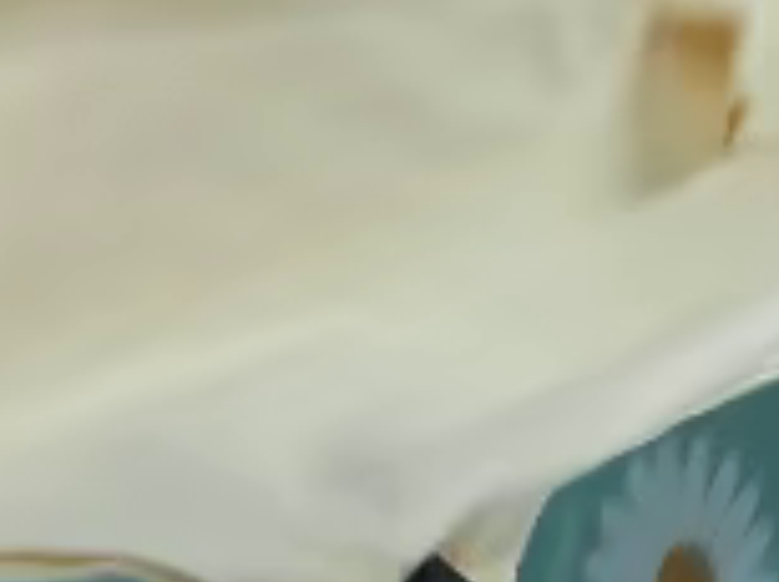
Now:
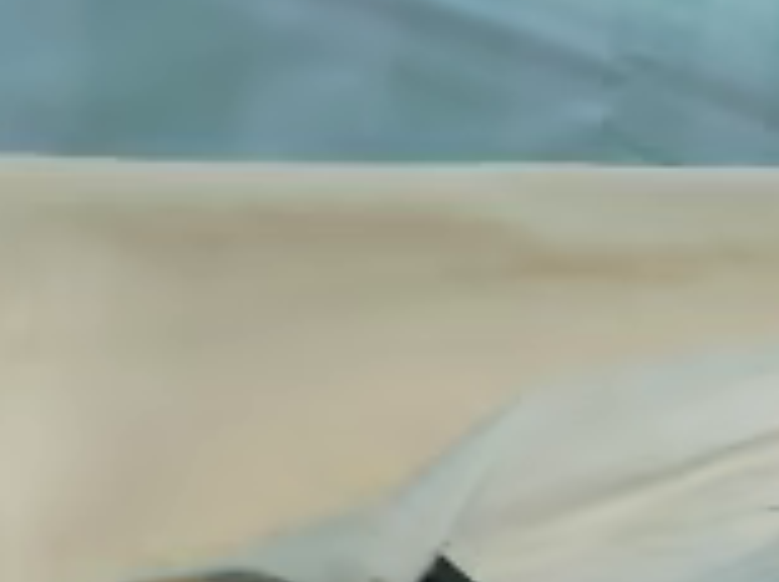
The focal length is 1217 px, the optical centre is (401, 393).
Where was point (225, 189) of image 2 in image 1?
out of view
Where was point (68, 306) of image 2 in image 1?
out of view
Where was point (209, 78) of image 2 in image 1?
out of view
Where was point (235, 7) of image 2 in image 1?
out of view
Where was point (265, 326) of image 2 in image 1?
out of view
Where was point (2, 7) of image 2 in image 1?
out of view
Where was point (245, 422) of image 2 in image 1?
out of view
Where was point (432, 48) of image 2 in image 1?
out of view
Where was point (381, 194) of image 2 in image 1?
out of view
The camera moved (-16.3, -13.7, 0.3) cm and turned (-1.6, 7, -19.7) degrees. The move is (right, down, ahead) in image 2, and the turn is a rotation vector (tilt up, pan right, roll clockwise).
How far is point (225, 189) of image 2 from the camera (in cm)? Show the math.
In image 1: out of view, so can't triangulate
Estimated depth ~ 25.9 cm
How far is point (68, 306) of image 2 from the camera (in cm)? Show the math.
In image 1: out of view, so can't triangulate
Estimated depth ~ 24.1 cm
